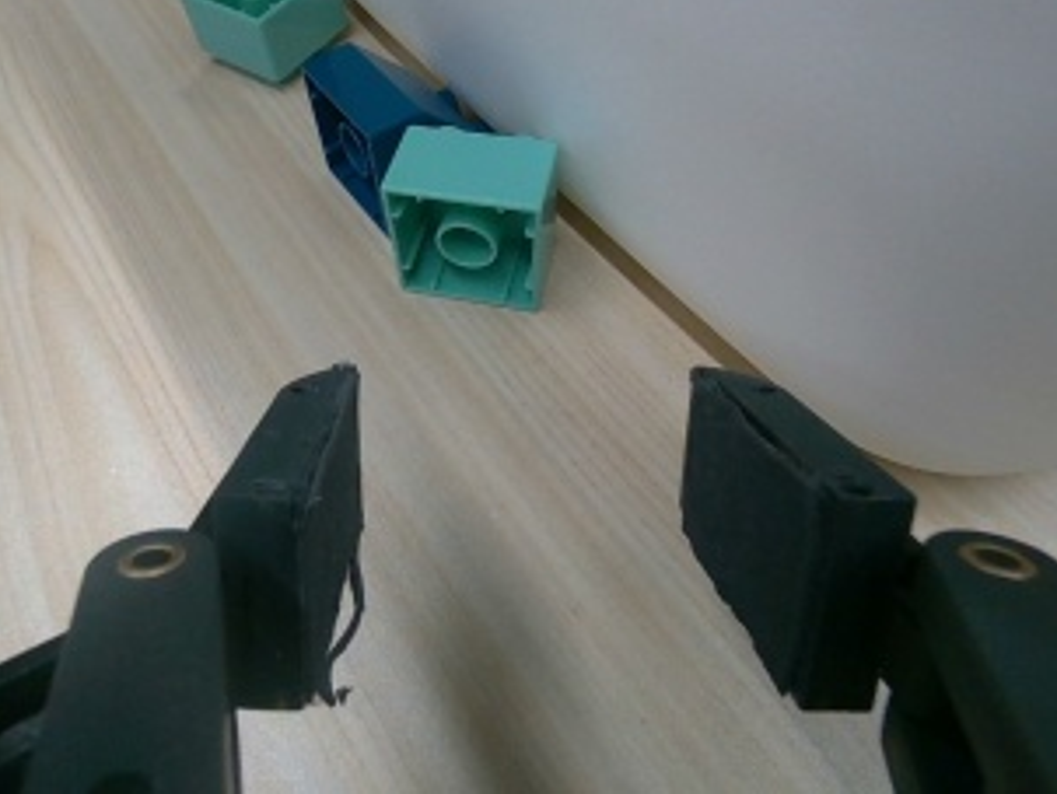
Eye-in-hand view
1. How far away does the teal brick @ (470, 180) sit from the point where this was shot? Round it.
I'd say 15cm.
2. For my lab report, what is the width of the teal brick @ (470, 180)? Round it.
My estimate is 3cm.
